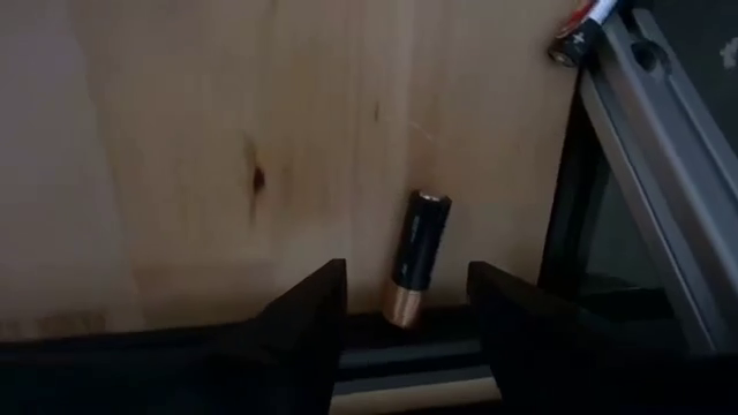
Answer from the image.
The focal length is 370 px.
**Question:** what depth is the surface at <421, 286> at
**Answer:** 136 mm

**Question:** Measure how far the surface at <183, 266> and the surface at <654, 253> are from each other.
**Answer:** 140 mm

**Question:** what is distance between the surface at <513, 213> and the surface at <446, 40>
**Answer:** 68 mm

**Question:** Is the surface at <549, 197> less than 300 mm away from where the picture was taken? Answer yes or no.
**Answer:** Yes

